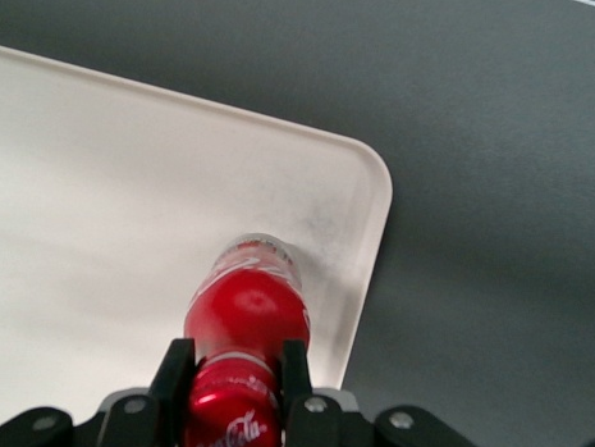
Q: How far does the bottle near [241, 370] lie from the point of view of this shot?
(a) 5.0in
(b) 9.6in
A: (a) 5.0in
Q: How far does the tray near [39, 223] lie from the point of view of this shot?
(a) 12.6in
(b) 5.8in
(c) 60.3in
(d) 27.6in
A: (a) 12.6in
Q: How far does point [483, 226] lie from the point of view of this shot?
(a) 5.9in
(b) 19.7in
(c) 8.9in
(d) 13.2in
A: (d) 13.2in
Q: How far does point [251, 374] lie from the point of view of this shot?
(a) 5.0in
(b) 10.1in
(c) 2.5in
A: (a) 5.0in
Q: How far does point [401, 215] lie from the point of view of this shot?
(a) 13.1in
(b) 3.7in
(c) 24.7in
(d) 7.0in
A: (a) 13.1in
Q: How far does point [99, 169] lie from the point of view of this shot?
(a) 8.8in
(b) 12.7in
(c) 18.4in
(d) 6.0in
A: (b) 12.7in
